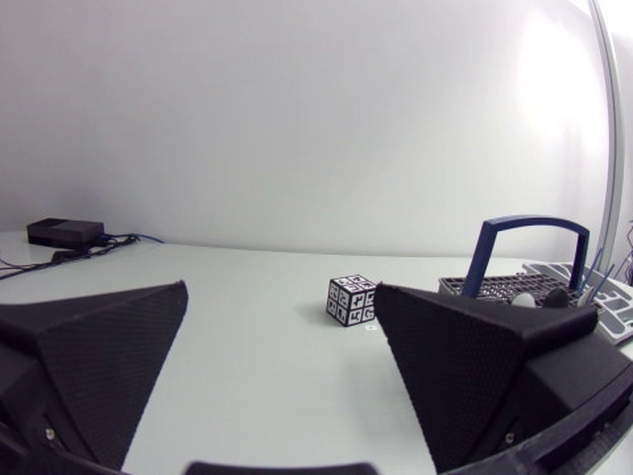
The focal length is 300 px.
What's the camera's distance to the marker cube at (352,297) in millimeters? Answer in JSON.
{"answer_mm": 446}
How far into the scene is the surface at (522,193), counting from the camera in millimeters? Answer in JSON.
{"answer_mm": 852}
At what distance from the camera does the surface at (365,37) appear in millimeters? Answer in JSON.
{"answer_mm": 681}
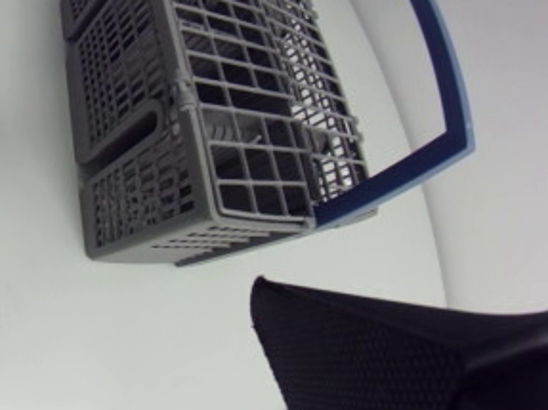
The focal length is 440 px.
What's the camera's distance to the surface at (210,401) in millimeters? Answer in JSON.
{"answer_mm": 286}
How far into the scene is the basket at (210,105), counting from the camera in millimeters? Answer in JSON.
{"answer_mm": 182}
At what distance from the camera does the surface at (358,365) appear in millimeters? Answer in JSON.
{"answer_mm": 70}
